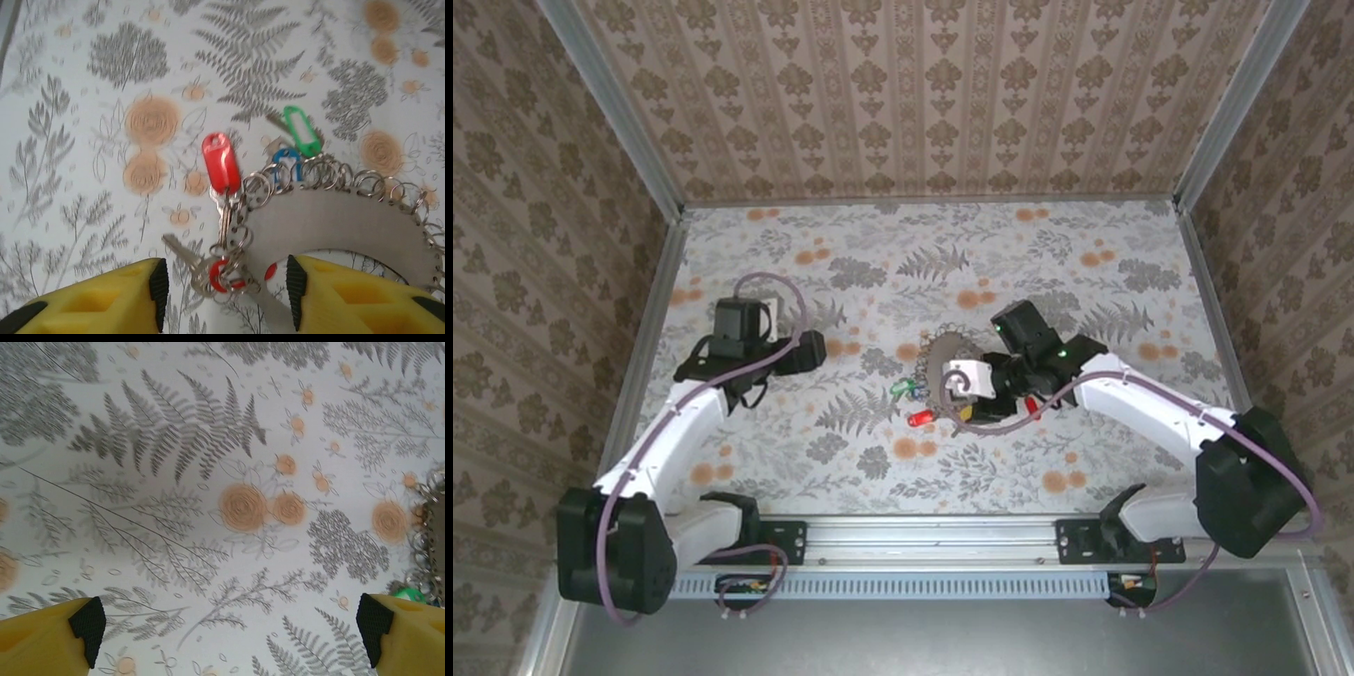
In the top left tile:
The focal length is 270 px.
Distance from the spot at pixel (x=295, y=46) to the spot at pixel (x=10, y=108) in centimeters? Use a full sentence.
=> In the real scene, the spot at pixel (x=10, y=108) and the spot at pixel (x=295, y=46) are separated by 23.4 centimetres, point to point.
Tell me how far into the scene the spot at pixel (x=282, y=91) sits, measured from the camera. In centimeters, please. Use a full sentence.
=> From the lens, the spot at pixel (x=282, y=91) is about 23.2 centimetres away.
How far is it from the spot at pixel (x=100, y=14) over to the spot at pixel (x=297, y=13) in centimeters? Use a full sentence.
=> The 3D distance between the spot at pixel (x=100, y=14) and the spot at pixel (x=297, y=13) comes to 17.6 centimetres.
